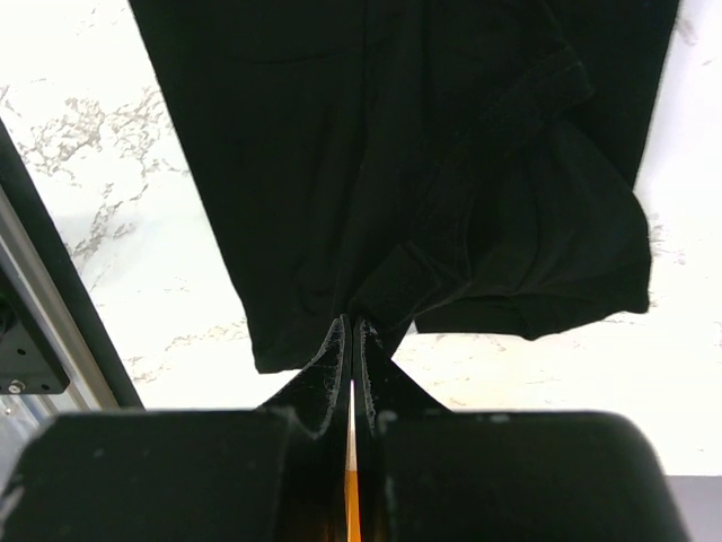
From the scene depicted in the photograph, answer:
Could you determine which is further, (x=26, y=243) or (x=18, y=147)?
(x=26, y=243)

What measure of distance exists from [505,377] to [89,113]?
1.084 ft

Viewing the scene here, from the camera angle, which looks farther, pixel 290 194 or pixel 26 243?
pixel 26 243

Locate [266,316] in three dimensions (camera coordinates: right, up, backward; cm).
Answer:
(-6.3, -3.1, -30.4)

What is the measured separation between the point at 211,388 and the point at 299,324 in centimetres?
12.2

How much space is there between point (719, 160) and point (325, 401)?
273 millimetres

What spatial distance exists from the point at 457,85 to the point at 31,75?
0.727 feet

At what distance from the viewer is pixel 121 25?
213mm

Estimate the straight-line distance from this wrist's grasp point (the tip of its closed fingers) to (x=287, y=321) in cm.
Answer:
16.1

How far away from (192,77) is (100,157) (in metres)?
0.078

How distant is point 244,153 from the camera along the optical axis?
24.5cm

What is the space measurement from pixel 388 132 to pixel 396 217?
0.146 ft

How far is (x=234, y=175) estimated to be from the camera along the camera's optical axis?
25.3 cm

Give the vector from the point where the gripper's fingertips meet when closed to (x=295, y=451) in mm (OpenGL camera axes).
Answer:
(-4, 5, 110)

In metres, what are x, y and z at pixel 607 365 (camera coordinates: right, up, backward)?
(0.190, -0.071, -0.334)

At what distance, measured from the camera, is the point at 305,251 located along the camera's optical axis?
0.278 m

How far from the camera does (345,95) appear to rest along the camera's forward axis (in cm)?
22.6

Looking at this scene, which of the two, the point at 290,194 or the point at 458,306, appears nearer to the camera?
the point at 290,194

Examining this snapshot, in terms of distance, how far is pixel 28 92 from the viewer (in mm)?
233

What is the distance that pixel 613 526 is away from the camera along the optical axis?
2.9 centimetres

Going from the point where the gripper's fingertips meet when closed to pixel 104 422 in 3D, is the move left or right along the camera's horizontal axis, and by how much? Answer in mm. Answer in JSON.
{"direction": "left", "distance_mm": 18}

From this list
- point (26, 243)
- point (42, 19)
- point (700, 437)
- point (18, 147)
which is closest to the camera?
point (42, 19)

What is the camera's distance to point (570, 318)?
0.293m

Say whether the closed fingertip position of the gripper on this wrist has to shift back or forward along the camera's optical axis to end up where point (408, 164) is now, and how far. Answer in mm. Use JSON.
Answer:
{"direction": "forward", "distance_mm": 87}

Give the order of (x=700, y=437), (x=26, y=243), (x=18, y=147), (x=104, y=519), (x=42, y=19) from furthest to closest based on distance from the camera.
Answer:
(x=700, y=437) > (x=26, y=243) > (x=18, y=147) > (x=42, y=19) > (x=104, y=519)

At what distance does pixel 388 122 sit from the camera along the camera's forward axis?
0.749 ft

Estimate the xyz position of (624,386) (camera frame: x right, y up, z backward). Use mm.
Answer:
(211, -91, -348)
